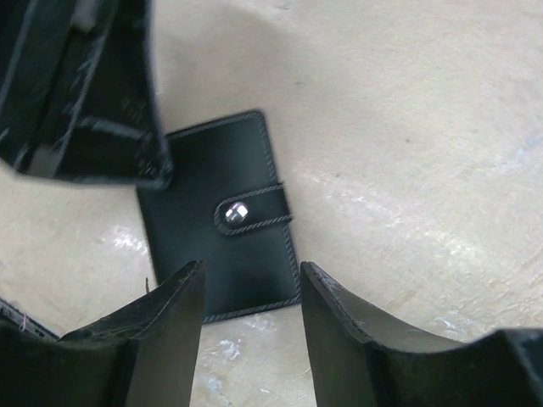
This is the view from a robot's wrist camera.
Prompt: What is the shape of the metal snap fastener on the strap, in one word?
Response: Round

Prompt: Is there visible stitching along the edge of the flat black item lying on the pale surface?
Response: Yes, there is.

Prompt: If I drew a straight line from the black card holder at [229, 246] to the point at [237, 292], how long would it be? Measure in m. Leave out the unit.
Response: 0.026

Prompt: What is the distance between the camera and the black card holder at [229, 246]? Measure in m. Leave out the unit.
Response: 0.199

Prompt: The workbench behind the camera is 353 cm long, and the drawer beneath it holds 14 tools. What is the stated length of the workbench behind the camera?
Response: The workbench is stated to be 353 cm long.

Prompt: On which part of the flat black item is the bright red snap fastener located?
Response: The snap fastener is silver rather than red, and it is located on the strap.

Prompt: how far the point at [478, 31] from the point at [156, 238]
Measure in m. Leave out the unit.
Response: 0.207

